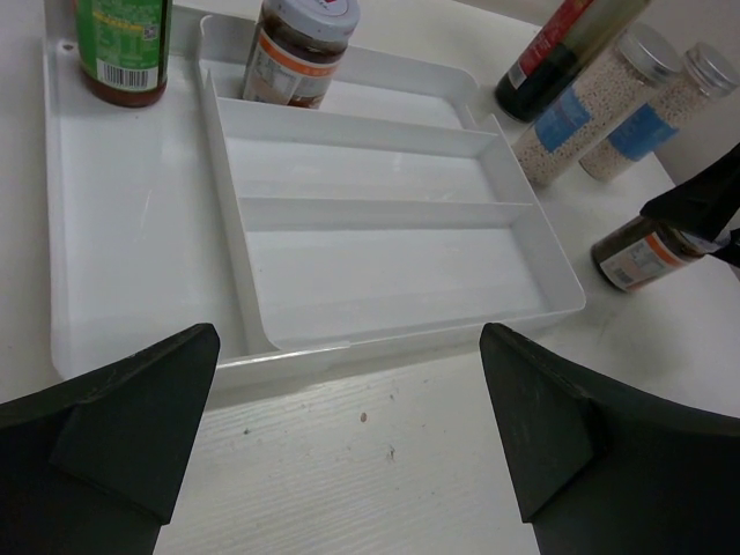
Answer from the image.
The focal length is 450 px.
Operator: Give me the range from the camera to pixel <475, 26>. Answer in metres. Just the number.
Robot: 0.590
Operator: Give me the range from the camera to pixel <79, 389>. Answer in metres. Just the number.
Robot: 0.090
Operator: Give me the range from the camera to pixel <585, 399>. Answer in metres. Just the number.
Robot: 0.081
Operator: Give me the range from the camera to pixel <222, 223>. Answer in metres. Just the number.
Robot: 0.294
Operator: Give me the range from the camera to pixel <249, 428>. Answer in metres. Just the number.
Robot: 0.245
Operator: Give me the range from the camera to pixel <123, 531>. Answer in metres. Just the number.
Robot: 0.093
